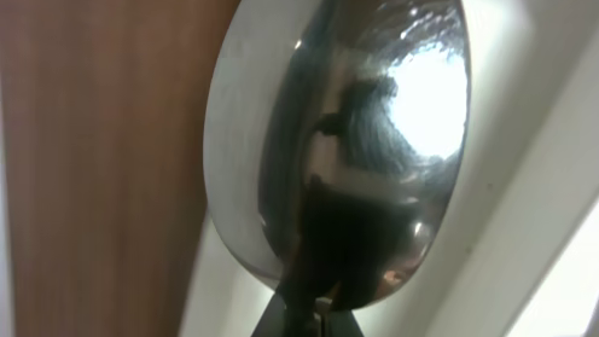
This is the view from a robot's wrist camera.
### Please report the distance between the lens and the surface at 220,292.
176 mm.

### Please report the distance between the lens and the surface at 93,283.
278 mm.

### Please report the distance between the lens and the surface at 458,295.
179 mm.

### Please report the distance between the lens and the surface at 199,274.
177 mm.

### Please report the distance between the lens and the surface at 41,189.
270 mm.

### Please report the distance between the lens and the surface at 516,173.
156 mm.

